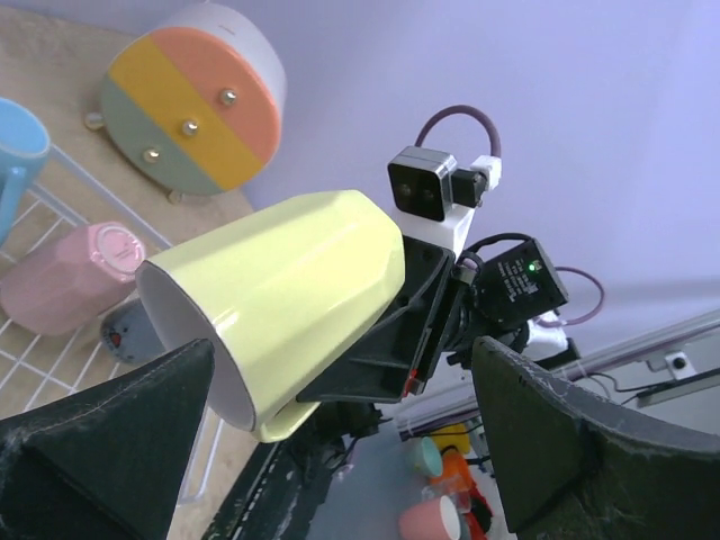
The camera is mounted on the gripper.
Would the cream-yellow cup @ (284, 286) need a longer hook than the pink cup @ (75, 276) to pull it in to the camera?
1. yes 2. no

2. no

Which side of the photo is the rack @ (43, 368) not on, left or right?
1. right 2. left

1. right

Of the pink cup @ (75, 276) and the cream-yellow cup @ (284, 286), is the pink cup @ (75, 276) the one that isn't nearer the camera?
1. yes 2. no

1. yes

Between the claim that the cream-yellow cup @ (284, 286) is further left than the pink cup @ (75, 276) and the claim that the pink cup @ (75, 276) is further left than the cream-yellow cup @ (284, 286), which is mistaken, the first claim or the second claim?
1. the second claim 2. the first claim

2. the first claim

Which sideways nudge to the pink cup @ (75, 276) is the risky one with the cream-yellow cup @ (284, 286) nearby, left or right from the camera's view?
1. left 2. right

2. right

